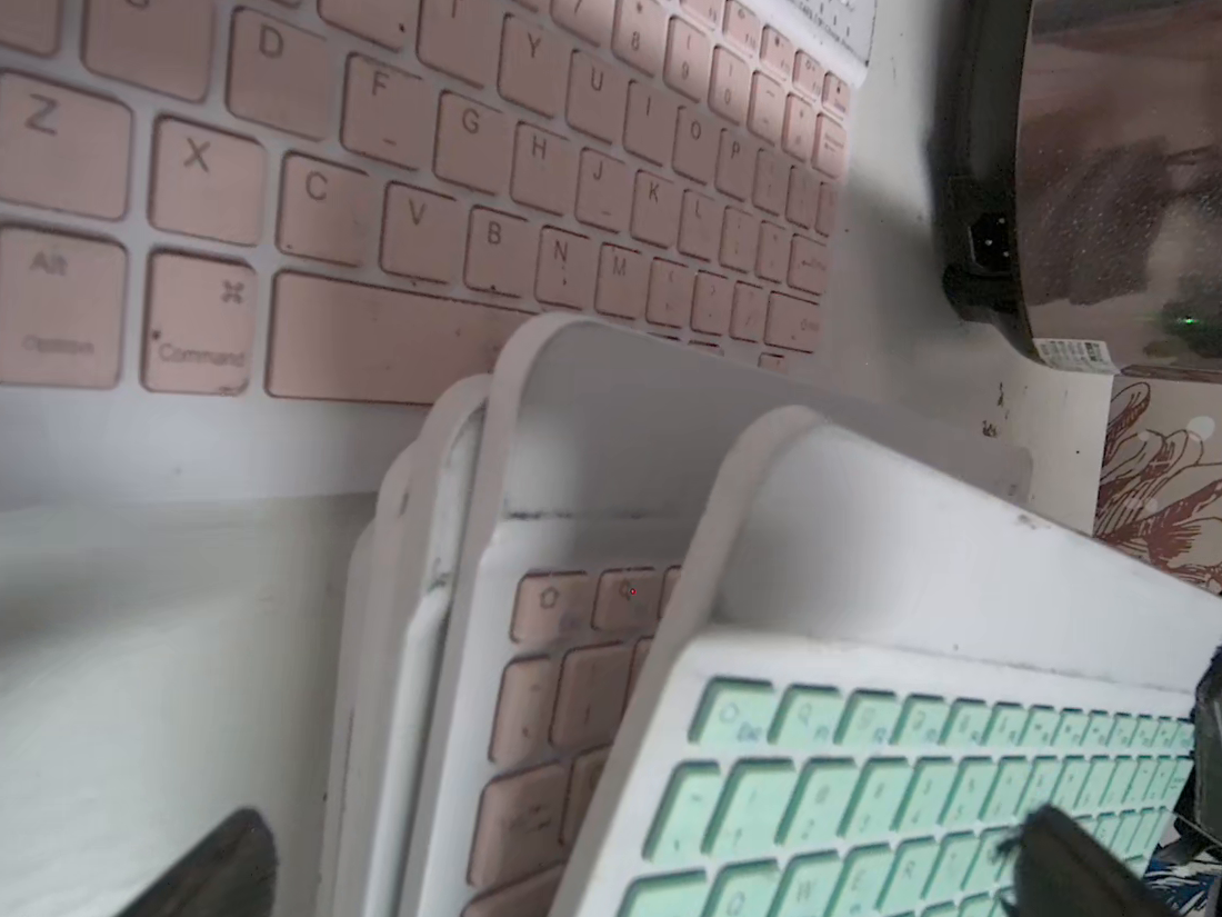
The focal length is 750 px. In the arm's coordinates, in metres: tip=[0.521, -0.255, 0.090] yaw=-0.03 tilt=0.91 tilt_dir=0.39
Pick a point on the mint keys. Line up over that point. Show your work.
Mint keys: at (827, 871)
Spot straight below the gripper: (641, 841)
Error right in the picture ~ 0.038 m
Error up in the picture ~ -0.022 m
Picture right, in the arm's axes = (cos(yaw), sin(yaw)) = (cos(-0.03), sin(-0.03)) = (1.000, -0.030)
Picture up, in the arm's axes = (-sin(yaw), cos(yaw)) = (0.030, 1.000)
Move = error right * picture right + error up * picture up = 0.038 * (1.000, -0.030) + (-0.022) * (0.030, 1.000) = (0.037, -0.023) m
Target = tip + move = (0.521, -0.255) + (0.037, -0.023) = (0.558, -0.278) m
Distance to move = sqrt(0.037**2 + (-0.023)**2) = 0.044 m
Lined up before the move (within 0.02 m)? 0.044 >= 0.02, so no
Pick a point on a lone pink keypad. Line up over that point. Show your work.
Lone pink keypad: at (270, 87)
Spot straight below the gripper: (641, 841)
Error right in the picture ~ -0.013 m
Error up in the picture ~ 0.094 m
Picture right, in the arm's axes = (cos(yaw), sin(yaw)) = (cos(-0.03), sin(-0.03)) = (1.000, -0.030)
Picture up, in the arm's axes = (-sin(yaw), cos(yaw)) = (0.030, 1.000)
Move = error right * picture right + error up * picture up = -0.013 * (1.000, -0.030) + 0.094 * (0.030, 1.000) = (-0.010, 0.094) m
Target = tip + move = (0.521, -0.255) + (-0.010, 0.094) = (0.511, -0.161) m
Distance to move = sqrt((-0.010)**2 + 0.094**2) = 0.095 m
Lined up before the move (within 0.02 m)? 0.095 >= 0.02, so no
